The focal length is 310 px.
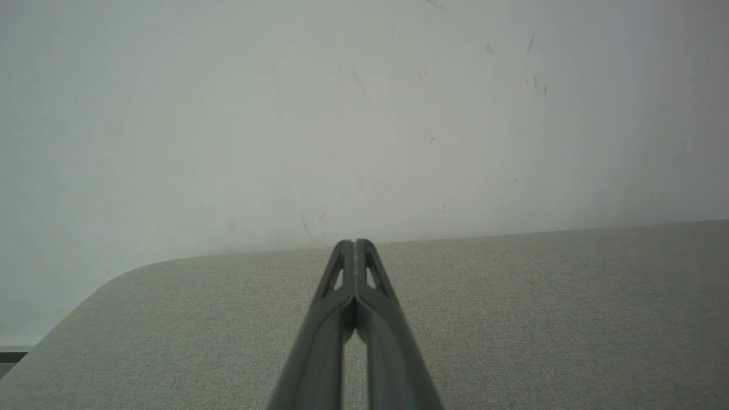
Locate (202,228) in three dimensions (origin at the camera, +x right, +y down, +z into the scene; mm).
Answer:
(-313, 45, 594)

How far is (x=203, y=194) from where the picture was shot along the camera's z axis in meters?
0.56

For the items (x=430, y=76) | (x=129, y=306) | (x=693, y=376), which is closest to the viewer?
(x=693, y=376)

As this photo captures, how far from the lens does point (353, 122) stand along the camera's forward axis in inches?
19.70

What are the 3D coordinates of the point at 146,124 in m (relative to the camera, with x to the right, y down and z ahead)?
(-0.351, -0.129, 0.487)

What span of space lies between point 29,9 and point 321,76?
1.403ft

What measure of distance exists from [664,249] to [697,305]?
103mm

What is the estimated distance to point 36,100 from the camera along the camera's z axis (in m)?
0.46

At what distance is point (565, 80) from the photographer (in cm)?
48.0

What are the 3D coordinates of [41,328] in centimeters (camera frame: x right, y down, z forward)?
(-79.3, 30.5, 71.5)

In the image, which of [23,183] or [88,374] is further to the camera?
[23,183]

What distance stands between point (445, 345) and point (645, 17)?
566 millimetres

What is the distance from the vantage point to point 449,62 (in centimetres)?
46.2

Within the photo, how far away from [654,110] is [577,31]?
0.21m

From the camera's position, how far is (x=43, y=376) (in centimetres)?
29.1

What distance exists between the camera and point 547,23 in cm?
44.1

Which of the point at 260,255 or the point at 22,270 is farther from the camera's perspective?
the point at 22,270

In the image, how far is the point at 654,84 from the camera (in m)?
0.49

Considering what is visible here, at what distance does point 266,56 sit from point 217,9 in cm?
8.6

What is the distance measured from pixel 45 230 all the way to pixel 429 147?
2.455 feet

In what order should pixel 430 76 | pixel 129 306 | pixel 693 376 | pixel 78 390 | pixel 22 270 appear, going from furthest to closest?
pixel 22 270, pixel 430 76, pixel 129 306, pixel 78 390, pixel 693 376

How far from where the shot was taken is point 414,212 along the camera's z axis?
1.941ft
